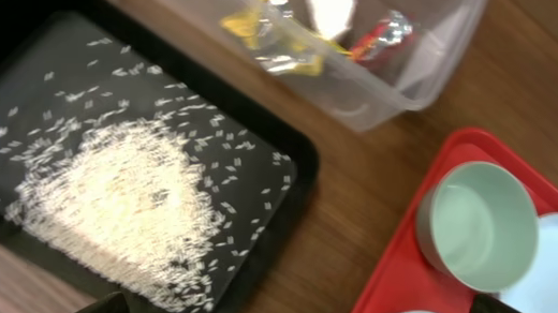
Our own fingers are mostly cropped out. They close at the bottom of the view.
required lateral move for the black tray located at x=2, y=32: Left
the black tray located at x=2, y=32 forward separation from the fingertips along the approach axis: 21.6 centimeters
